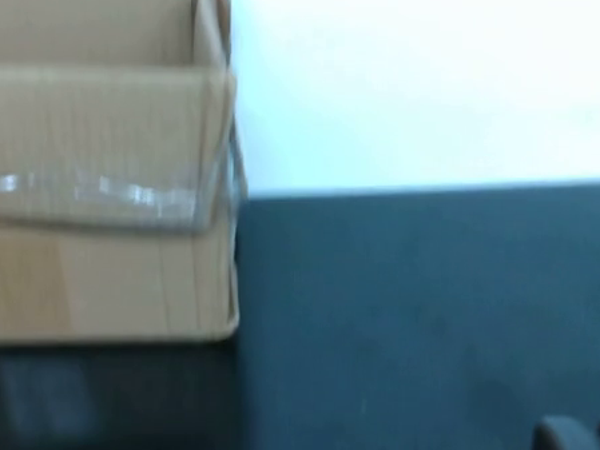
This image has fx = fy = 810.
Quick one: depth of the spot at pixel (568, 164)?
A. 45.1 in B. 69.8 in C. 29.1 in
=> C.
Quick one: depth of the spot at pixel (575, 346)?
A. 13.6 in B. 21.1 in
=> B.
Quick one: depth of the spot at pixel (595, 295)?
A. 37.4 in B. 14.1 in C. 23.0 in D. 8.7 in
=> C.
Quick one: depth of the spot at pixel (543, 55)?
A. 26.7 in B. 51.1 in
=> A.
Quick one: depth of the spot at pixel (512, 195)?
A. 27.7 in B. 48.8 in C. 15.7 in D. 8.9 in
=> A.
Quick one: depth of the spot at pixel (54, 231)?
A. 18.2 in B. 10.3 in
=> A.
